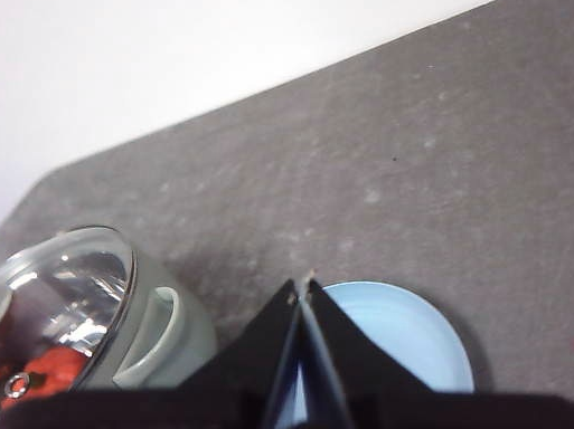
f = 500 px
What is the Euclidean distance from the gripper fingertips to the pumpkin at <52, 368>?
Around 13.2 in to the pumpkin at <52, 368>.
Which way and how far, horizontally and vertically, to line the fingers up with the plate at <404, 343>?
The move is 3.1 in to the right and 6.7 in down.
How far in front of the end effector tip, along its axis, is the plate at <404, 343>?
7.8 in ahead.
